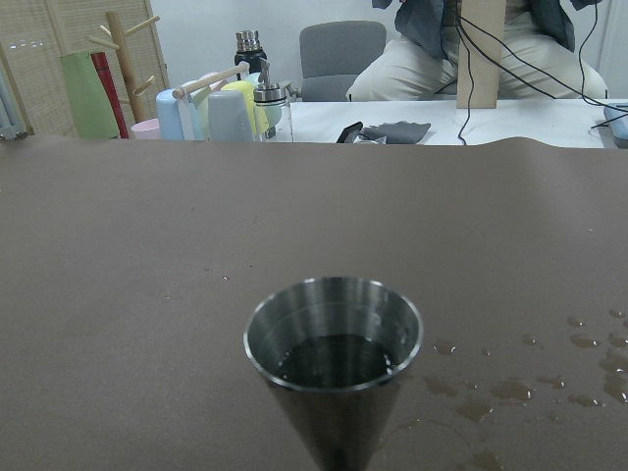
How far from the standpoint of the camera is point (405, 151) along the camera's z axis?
0.58 metres

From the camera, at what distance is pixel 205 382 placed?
0.27 meters

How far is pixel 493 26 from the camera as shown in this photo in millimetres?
1021

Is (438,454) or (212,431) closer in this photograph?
(438,454)

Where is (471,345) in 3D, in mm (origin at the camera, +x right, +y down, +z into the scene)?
(94, 65, 274)

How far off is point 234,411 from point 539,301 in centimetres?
20.8

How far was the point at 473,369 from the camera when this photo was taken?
10.13 inches

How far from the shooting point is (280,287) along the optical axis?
34.5 centimetres

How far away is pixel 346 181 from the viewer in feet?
1.69

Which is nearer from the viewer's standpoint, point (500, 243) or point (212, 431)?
point (212, 431)

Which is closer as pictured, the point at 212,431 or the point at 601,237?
the point at 212,431

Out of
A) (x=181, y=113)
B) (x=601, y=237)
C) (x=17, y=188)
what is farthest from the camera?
(x=181, y=113)

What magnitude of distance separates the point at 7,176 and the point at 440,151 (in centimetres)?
59.6

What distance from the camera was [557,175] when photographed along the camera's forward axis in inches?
18.90

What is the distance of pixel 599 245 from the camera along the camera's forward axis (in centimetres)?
35.6

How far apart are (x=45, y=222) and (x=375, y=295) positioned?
0.47m

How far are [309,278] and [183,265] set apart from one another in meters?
0.11

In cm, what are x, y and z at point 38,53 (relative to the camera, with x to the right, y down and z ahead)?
(-87.3, -58.5, 143.7)

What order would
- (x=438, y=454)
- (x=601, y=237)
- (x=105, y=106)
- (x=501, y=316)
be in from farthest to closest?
(x=105, y=106), (x=601, y=237), (x=501, y=316), (x=438, y=454)

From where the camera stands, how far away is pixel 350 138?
0.89 m

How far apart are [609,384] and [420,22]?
1371 millimetres

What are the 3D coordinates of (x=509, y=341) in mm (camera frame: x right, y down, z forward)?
(117, 62, 273)

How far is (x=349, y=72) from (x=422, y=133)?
1475 mm
